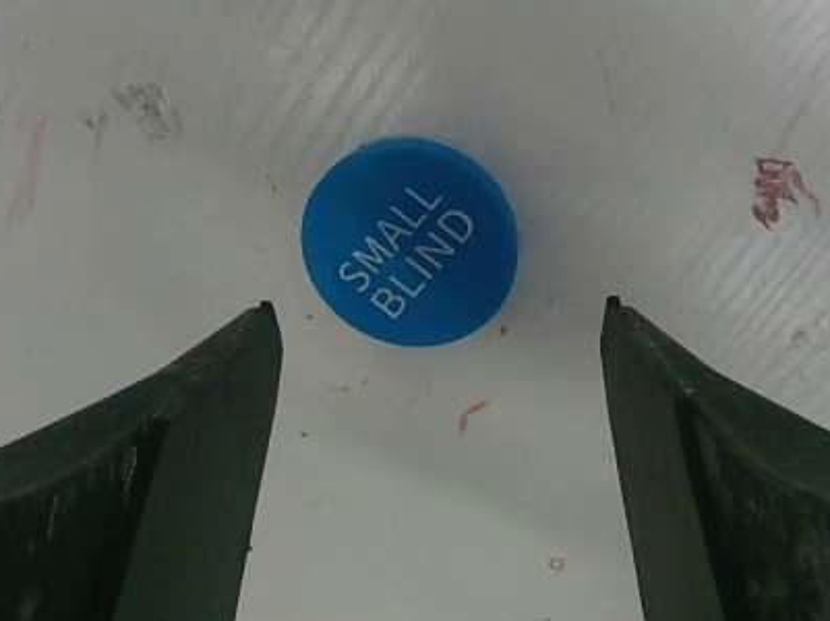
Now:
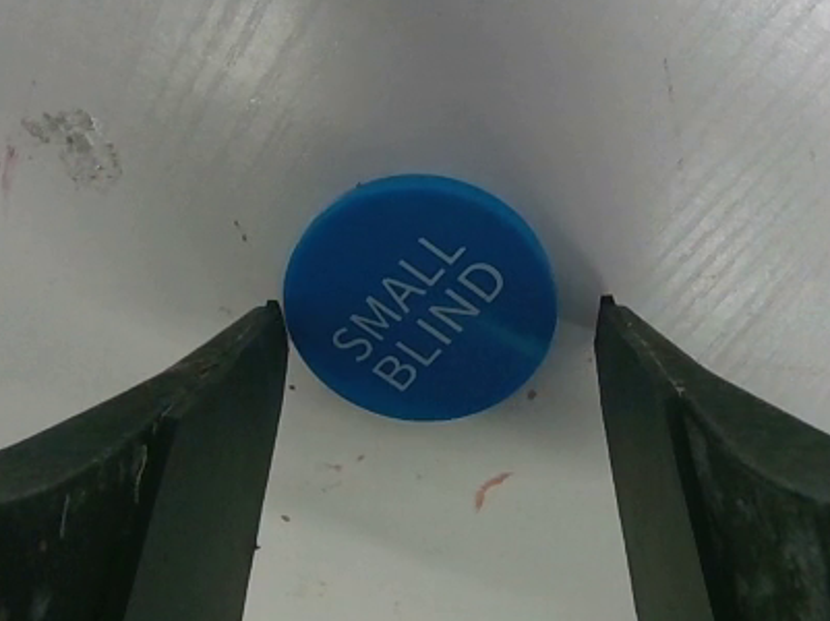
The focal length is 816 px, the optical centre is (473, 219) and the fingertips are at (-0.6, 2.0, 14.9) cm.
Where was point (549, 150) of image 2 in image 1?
[510, 119]
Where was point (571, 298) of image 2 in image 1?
[531, 243]
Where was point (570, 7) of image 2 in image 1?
[523, 4]
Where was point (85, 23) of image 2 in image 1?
[161, 17]
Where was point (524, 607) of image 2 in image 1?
[504, 529]
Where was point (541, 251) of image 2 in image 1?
[505, 203]
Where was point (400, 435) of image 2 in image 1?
[395, 360]
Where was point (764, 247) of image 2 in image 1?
[691, 205]
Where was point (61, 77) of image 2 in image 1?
[143, 58]
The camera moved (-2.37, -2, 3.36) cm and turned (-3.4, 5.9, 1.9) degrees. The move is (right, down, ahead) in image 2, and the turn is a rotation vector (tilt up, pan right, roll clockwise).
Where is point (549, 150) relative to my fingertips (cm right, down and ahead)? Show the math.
Same point in image 1: (510, 119)
Lens distortion: small
Corrected for the turn = (510, 119) rotated by (3.4, -5.9, -1.9) degrees = (422, 70)
Disparity in x = 422 − 549 = -127 px
Pixels from centre = 422 − 473 = -51 px
Depth = (focal length × move right − pixels from centre × move ahead) / disparity = (816 × (-2.37) − (-51) × 3.36) / (-127) = (-1933.92 − (-171.36)) / (-127) = -1762.56 / (-127) = 13.9 cm
Right of the camera = (x − centre x) × depth / focal length = (549 − 473) × 13.9 / 816 = 1.3 cm
Down from the camera = (y − centre y) × depth / focal length = (150 − 219) × 13.9 / 816 = -1.2 cm
Offset = (right, down, depth) − fingertips = (1.3, -1.2, 13.9) − (-0.6, 2.0, 14.9) = (1.9, -3.2, -1.0) cm
Between the fingers? no
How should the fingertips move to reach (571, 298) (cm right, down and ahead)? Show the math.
Same point in image 1: (531, 243)
Lens distortion: small
Corrected for the turn = (531, 243) rotated by (3.4, -5.9, -1.9) degrees = (447, 194)
Disparity in x = 447 − 571 = -124 px
Pixels from centre = 447 − 473 = -26 px
Depth = (focal length × move right − pixels from centre × move ahead) / disparity = (816 × (-2.37) − (-26) × 3.36) / (-124) = (-1933.92 − (-87.36)) / (-124) = -1846.56 / (-124) = 14.9 cm
Right of the camera = (x − centre x) × depth / focal length = (571 − 473) × 14.9 / 816 = 1.8 cm
Down from the camera = (y − centre y) × depth / focal length = (298 − 219) × 14.9 / 816 = 1.4 cm
Offset = (right, down, depth) − fingertips = (1.8, 1.4, 14.9) − (-0.6, 2.0, 14.9) = (2.4, -0.6, 0.0) cm
Between the fingers? maybe
